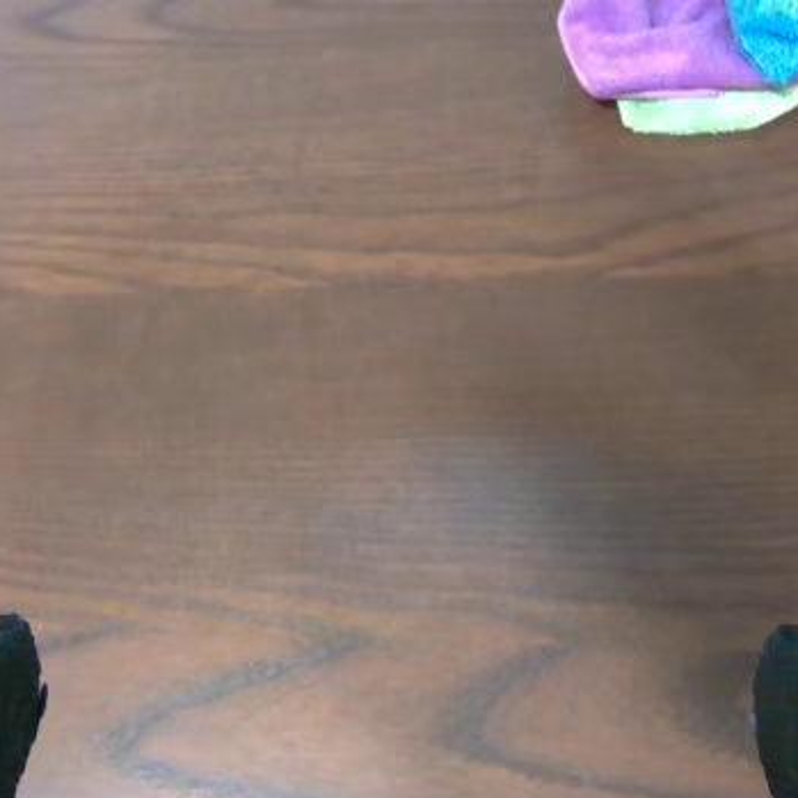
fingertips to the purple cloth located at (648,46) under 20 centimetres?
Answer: No
